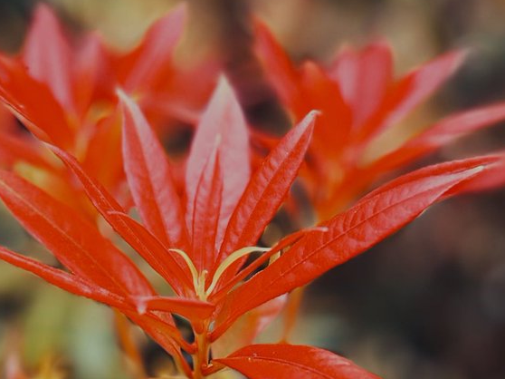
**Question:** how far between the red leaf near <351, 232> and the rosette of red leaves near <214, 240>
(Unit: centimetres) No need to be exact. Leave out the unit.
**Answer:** 3

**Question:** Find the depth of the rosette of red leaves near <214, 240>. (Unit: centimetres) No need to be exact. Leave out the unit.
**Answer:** 30

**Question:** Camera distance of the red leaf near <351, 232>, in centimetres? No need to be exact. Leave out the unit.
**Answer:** 28

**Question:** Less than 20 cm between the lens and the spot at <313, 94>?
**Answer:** No

